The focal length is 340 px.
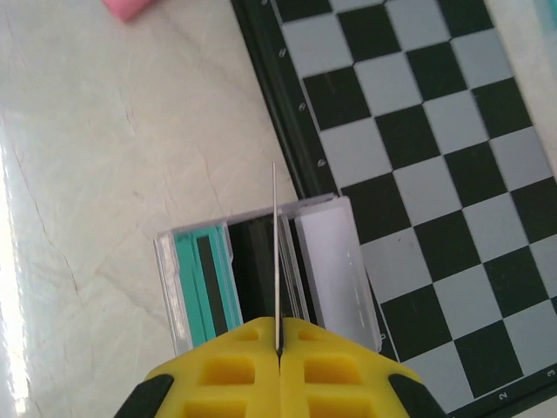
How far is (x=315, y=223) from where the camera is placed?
0.197 meters

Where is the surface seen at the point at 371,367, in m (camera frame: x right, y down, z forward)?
(0.019, 0.030, 0.065)

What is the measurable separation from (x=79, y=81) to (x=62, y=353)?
193 millimetres

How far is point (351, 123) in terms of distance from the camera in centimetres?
23.1

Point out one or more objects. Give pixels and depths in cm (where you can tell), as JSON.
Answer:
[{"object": "thin pale credit card", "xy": [276, 252]}, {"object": "teal cards", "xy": [196, 287], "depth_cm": 21.1}, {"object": "clear plastic tray", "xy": [165, 279]}, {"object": "black-and-grey chessboard", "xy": [418, 131], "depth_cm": 23.7}]

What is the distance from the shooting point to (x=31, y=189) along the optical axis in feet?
0.777

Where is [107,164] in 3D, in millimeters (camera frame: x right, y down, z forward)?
(-120, -33, 246)

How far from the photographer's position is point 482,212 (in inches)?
9.30

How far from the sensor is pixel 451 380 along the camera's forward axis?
0.721 ft

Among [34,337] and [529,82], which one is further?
[529,82]

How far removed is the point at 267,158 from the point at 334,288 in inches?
4.51

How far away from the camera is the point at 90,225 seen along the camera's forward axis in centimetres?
23.9

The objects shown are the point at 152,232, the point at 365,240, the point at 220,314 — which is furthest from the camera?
the point at 152,232

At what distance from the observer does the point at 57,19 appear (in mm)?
252

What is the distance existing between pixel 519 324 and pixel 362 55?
0.701 ft

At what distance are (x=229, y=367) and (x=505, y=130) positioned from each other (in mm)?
266

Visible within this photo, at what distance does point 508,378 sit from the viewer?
0.225 meters

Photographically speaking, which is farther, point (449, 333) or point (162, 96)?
point (162, 96)
